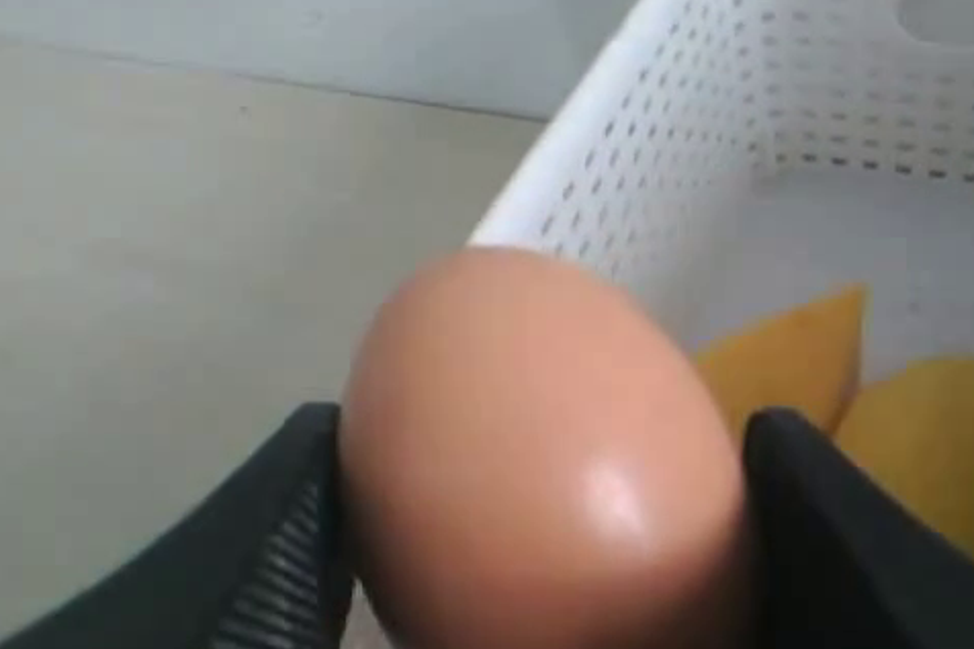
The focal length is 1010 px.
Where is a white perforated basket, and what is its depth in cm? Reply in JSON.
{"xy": [854, 78], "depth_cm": 28.3}
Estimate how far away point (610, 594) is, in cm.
9.0
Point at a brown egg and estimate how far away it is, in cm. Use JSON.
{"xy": [543, 467], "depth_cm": 9.2}
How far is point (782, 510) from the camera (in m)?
0.100
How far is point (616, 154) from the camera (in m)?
0.220
